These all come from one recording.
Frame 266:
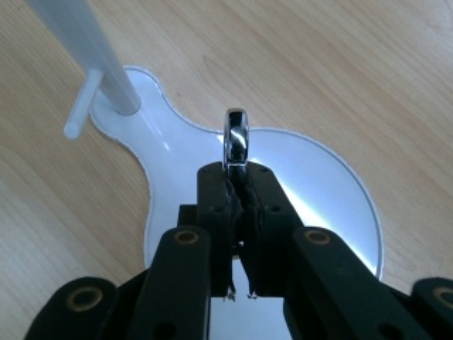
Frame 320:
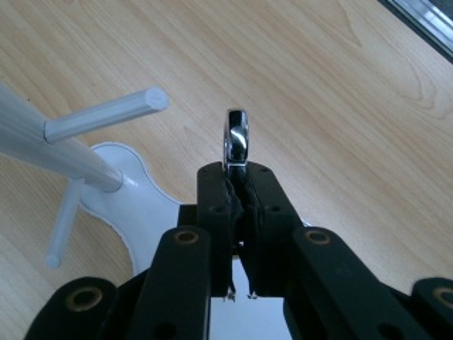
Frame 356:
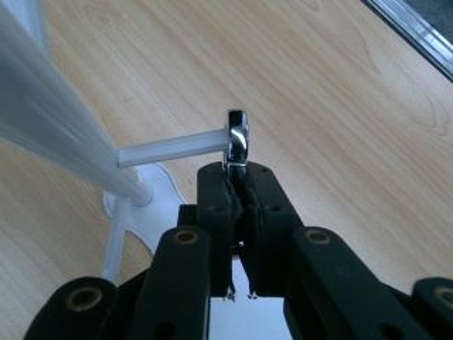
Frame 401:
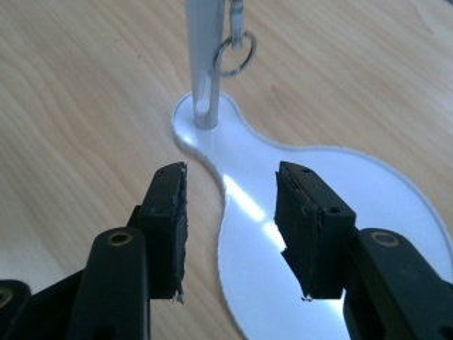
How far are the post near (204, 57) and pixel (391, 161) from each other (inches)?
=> 7 inches
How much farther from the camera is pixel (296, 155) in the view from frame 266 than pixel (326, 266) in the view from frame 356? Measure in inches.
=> 7 inches
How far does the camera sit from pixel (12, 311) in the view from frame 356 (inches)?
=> 9 inches
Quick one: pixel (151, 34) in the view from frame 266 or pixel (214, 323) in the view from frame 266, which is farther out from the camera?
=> pixel (151, 34) in the view from frame 266
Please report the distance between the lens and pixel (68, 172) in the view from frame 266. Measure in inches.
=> 9 inches
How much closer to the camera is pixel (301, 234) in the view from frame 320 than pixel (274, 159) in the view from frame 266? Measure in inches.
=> 6 inches
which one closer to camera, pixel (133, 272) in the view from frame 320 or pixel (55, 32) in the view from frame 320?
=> pixel (133, 272) in the view from frame 320
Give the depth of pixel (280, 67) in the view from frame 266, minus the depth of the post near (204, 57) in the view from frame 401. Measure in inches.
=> 3 inches
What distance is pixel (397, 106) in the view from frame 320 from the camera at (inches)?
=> 11 inches
